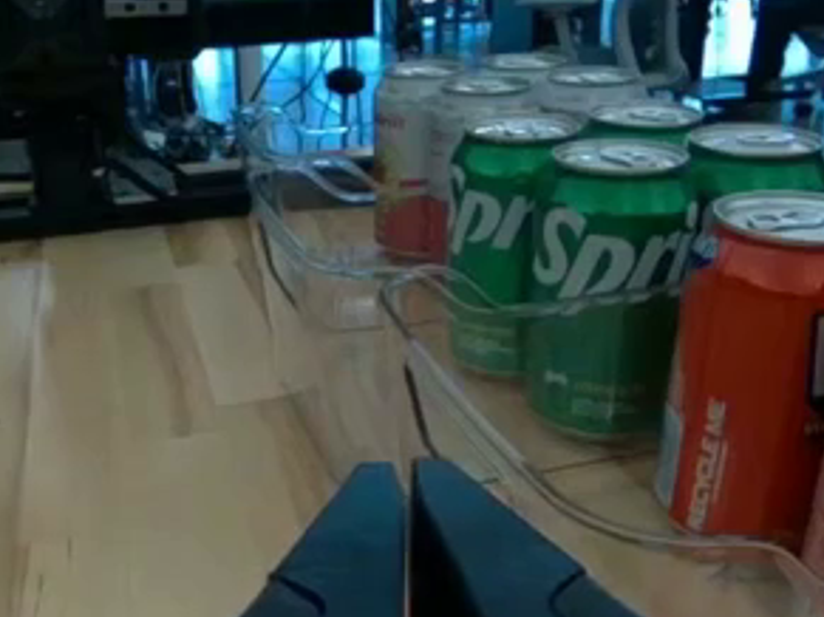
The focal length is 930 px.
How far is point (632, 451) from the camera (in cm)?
40.3
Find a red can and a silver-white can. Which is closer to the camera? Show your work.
Red can: pixel (788, 284), depth ≈ 28.7 cm
Silver-white can: pixel (581, 91), depth ≈ 53.3 cm
Compare the depths: 28.7 < 53.3
Closer: red can
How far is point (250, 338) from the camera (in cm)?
53.9
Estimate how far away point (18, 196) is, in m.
0.757
